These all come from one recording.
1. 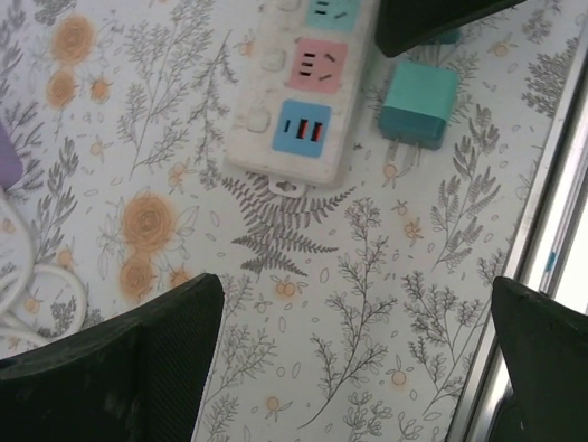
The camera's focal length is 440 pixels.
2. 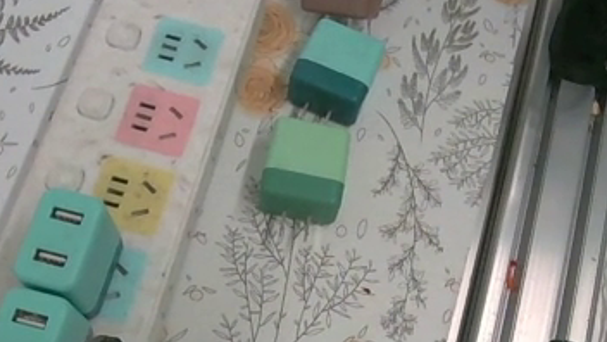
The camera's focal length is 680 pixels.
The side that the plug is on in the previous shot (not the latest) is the right.
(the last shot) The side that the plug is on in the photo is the left.
